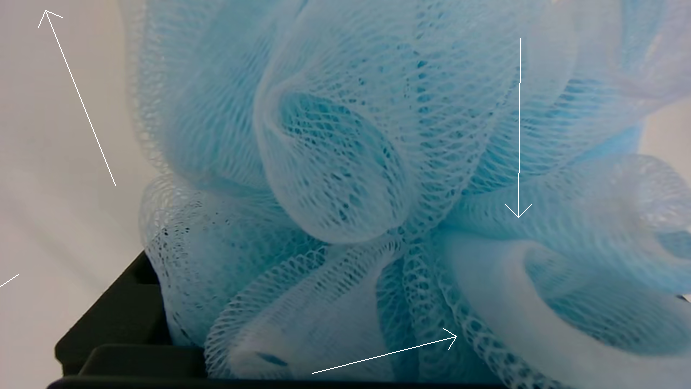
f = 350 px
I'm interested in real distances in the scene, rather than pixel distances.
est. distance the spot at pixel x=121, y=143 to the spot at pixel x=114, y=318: 8.0 centimetres
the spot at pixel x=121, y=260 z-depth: 13.2 centimetres
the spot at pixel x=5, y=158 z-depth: 12.7 centimetres
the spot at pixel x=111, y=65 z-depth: 12.6 centimetres
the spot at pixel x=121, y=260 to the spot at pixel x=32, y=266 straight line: 3.3 centimetres
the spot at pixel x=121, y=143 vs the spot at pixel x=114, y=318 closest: the spot at pixel x=114, y=318
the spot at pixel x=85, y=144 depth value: 12.8 centimetres
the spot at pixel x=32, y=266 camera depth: 13.1 centimetres
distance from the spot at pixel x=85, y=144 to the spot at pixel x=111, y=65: 3.0 centimetres
